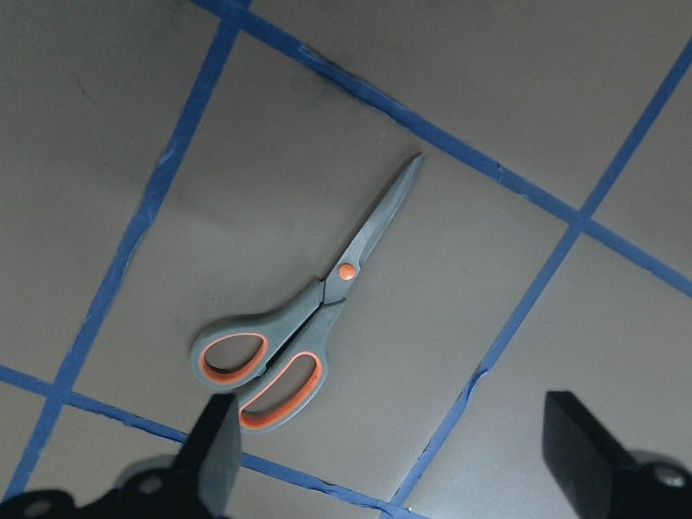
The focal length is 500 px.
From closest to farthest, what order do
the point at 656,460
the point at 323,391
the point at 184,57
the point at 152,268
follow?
the point at 656,460
the point at 184,57
the point at 152,268
the point at 323,391

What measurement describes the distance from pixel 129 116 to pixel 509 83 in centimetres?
21.4

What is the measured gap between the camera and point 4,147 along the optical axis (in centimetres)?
25.9

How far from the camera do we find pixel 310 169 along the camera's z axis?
0.946 feet

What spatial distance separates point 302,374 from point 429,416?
9.5 centimetres

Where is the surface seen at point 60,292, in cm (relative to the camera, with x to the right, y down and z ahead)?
(-16.4, 1.9, 28.1)

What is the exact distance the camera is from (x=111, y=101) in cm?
26.2

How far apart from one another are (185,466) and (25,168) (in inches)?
9.08

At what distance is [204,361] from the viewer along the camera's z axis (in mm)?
304

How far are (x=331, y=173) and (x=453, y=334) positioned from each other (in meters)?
0.134

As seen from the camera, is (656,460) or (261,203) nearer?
(656,460)

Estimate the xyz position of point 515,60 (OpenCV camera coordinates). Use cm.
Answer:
(9.6, -11.5, 29.0)

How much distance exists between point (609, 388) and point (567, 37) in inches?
9.39

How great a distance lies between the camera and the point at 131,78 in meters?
0.261

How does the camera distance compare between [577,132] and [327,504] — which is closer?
[577,132]

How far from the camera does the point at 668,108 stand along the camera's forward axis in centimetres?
31.1

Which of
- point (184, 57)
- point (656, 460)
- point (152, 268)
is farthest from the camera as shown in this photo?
point (152, 268)

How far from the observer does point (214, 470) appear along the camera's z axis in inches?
4.34

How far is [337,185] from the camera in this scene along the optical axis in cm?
29.3

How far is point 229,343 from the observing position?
1.004ft

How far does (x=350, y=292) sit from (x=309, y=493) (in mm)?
144

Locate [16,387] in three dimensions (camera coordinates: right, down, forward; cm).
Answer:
(-19.4, 7.5, 28.9)

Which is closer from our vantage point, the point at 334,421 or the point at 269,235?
the point at 269,235
